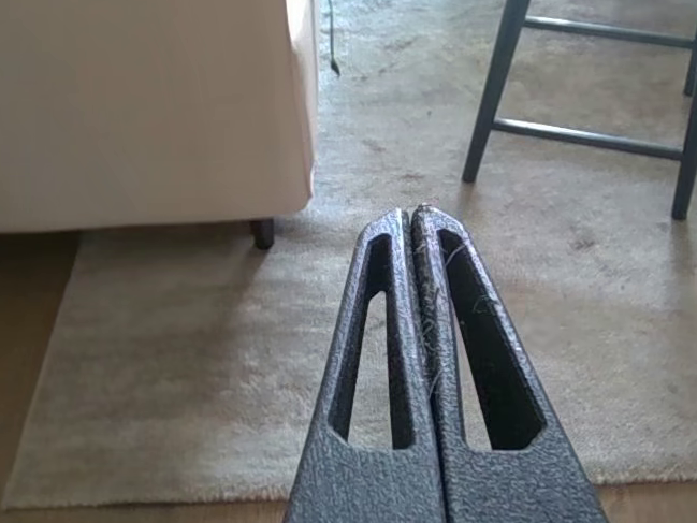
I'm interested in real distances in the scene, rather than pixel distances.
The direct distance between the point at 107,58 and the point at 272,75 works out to 19.9 cm.
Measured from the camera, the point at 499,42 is 111.2 cm away.
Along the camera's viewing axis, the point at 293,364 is 105.7 cm out.
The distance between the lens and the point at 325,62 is 155.2 cm.
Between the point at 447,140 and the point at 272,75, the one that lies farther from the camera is the point at 447,140.
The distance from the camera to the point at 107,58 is 84.0 cm.
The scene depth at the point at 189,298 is 115.1 cm.
